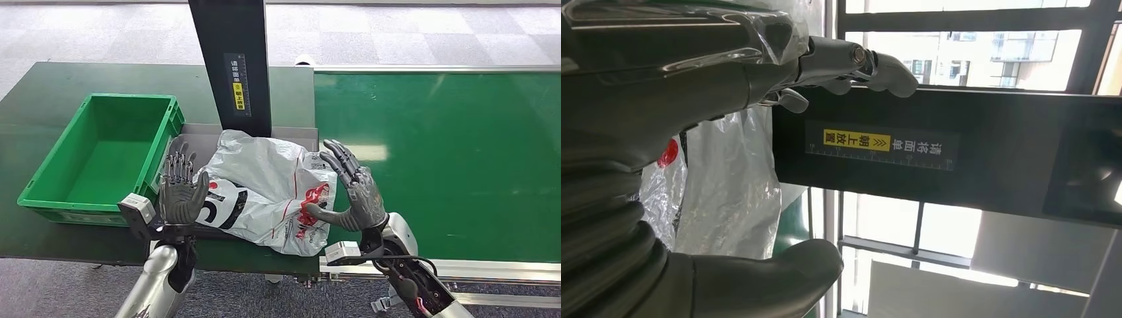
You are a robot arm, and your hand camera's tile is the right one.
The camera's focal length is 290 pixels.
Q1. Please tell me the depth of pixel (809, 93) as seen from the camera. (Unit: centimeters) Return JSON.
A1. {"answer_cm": 41.5}

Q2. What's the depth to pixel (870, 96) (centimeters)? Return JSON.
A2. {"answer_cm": 39.0}

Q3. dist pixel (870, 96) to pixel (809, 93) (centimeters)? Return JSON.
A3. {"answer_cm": 9.0}

